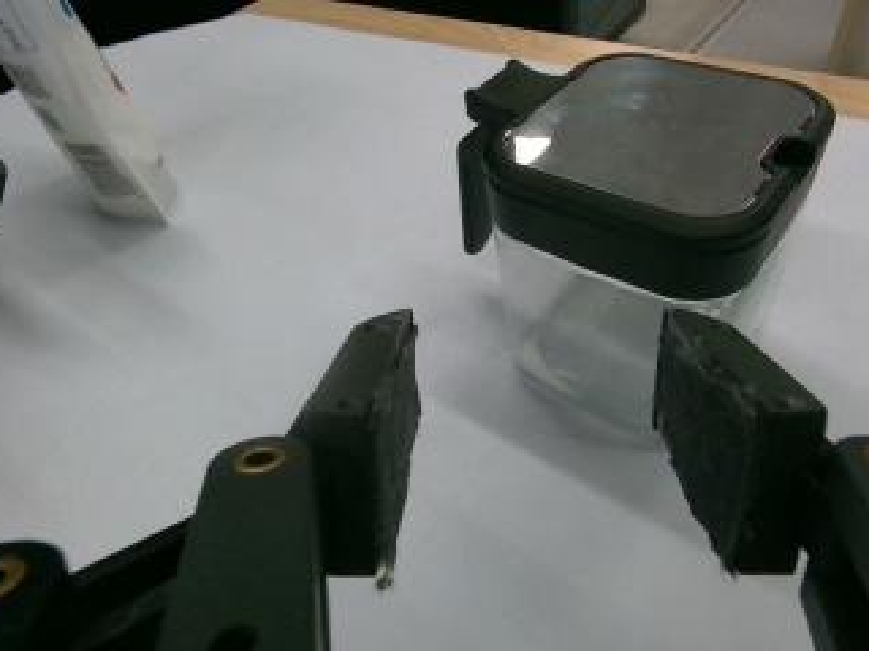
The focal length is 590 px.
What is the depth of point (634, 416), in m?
0.192
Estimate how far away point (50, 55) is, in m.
0.243
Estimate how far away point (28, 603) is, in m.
0.051
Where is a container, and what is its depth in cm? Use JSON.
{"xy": [642, 158], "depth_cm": 14.1}
